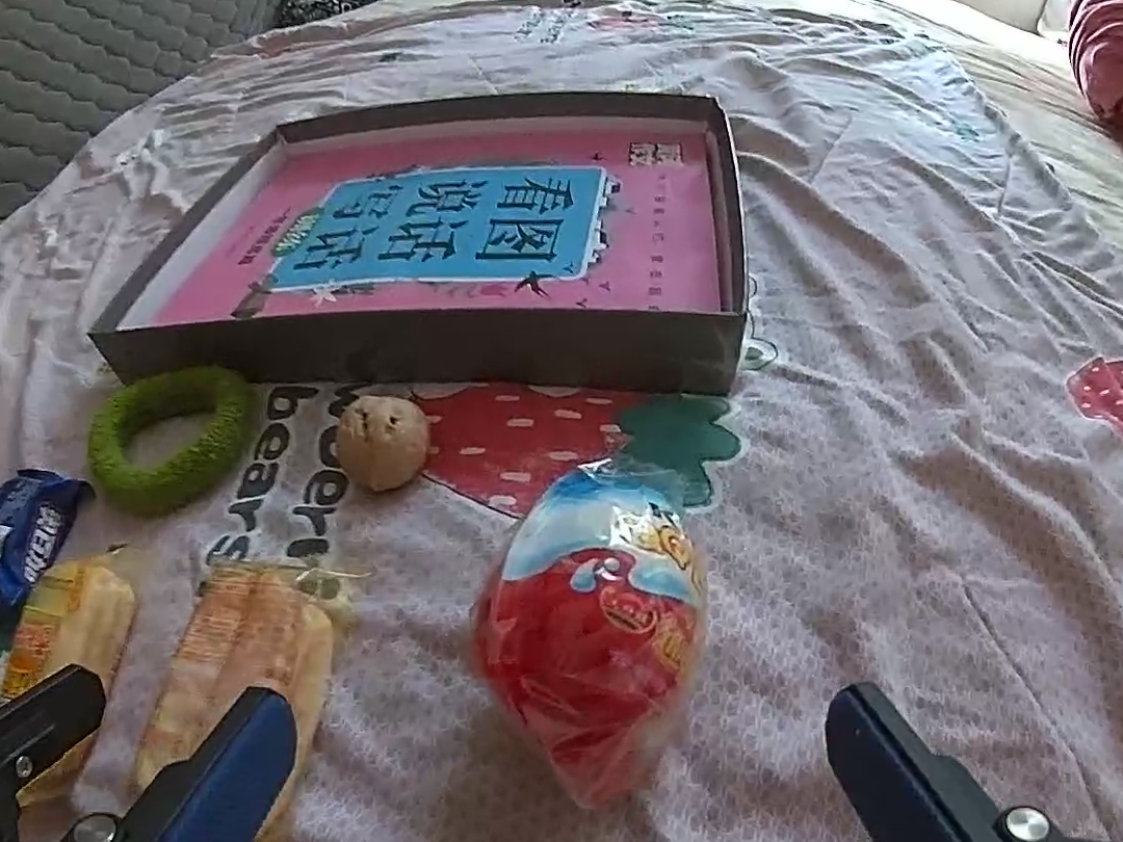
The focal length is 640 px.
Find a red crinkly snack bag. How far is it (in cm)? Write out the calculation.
Location: (597, 650)
Endpoints: (481, 593), (693, 664)
Apparent span = sqrt((693 - 481)^2 + (664 - 593)^2) = 224 px
Real span: about 4.4 cm
Depth = focal length * real span / apparent span = 640 * 4.4 / 224 = 12.6 cm
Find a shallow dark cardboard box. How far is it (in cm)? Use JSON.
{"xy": [424, 359], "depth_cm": 23.7}
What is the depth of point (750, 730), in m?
0.148
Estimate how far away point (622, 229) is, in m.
0.286
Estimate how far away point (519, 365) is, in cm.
23.2
